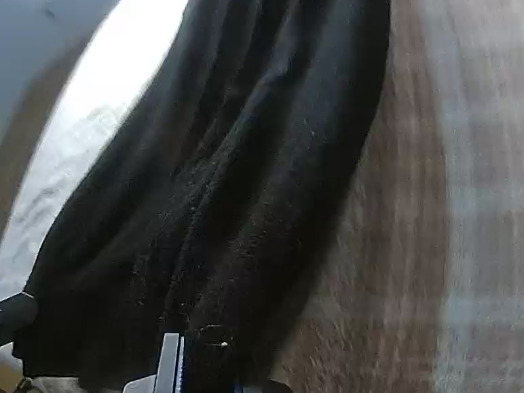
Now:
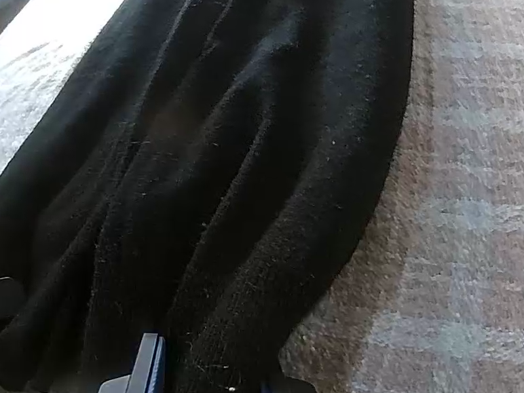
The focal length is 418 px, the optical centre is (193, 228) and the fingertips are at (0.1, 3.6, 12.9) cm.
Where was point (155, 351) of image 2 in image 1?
[177, 351]
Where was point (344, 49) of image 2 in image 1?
[327, 76]
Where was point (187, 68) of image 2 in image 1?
[212, 116]
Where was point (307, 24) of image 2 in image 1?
[299, 56]
